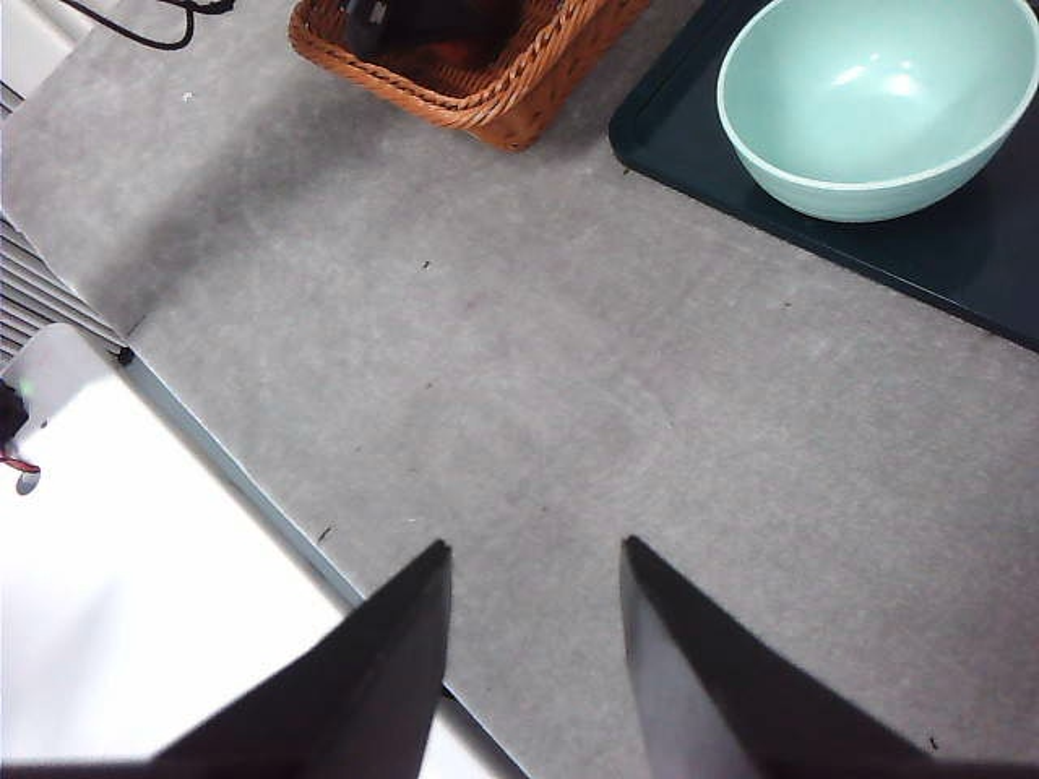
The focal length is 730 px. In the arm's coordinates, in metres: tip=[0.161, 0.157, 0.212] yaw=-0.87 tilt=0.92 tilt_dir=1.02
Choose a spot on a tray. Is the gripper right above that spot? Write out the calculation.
Tray: pixel (961, 255)
Going straight down, the gripper lands at: (722, 686)
Gap right in the picture ~ 0.119 m
Gap up in the picture ~ 0.165 m
Picture right, in the arm's axes = (cos(yaw), sin(yaw)) = (cos(-0.87), sin(-0.87)) = (0.645, -0.764)
Picture up, in the arm's axes = (-sin(yaw), cos(yaw)) = (0.764, 0.645)
Move = gap right * picture right + gap up * picture up = 0.119 * (0.645, -0.764) + 0.165 * (0.764, 0.645) = (0.203, 0.016) m
Target = tip + move = (0.161, 0.157) + (0.203, 0.016) = (0.364, 0.173) m
Length of the move = sqrt(0.203**2 + 0.016**2) = 0.204 m
Lined up (within 0.02 m)? 0.204 >= 0.02, so no
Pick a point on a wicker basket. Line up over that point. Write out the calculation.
Wicker basket: pixel (507, 101)
Going straight down, the gripper lands at: (722, 686)
Gap right in the picture ~ -0.063 m
Gap up in the picture ~ 0.261 m
Picture right, in the arm's axes = (cos(yaw), sin(yaw)) = (cos(-0.87), sin(-0.87)) = (0.645, -0.764)
Picture up, in the arm's axes = (-sin(yaw), cos(yaw)) = (0.764, 0.645)
Move = gap right * picture right + gap up * picture up = -0.063 * (0.645, -0.764) + 0.261 * (0.764, 0.645) = (0.159, 0.216) m
Target = tip + move = (0.161, 0.157) + (0.159, 0.216) = (0.320, 0.373) m
Length of the move = sqrt(0.159**2 + 0.216**2) = 0.268 m
Already lined up (within 0.02 m)? 0.268 >= 0.02, so no
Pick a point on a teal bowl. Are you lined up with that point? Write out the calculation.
Teal bowl: pixel (864, 109)
Going straight down, the gripper lands at: (722, 686)
Gap right in the picture ~ 0.097 m
Gap up in the picture ~ 0.252 m
Picture right, in the arm's axes = (cos(yaw), sin(yaw)) = (cos(-0.87), sin(-0.87)) = (0.645, -0.764)
Picture up, in the arm's axes = (-sin(yaw), cos(yaw)) = (0.764, 0.645)
Move = gap right * picture right + gap up * picture up = 0.097 * (0.645, -0.764) + 0.252 * (0.764, 0.645) = (0.255, 0.088) m
Target = tip + move = (0.161, 0.157) + (0.255, 0.088) = (0.416, 0.245) m
Length of the move = sqrt(0.255**2 + 0.088**2) = 0.270 m
Lined up (within 0.02 m)? 0.270 >= 0.02, so no
